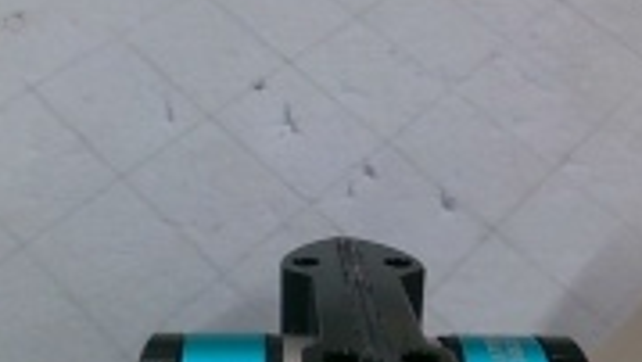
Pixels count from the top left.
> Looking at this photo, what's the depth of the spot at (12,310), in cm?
10.8
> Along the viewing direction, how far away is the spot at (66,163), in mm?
125
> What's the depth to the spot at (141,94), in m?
0.136
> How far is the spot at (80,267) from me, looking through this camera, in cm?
11.4
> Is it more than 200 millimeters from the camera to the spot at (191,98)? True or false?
False
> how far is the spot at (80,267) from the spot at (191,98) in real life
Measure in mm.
38
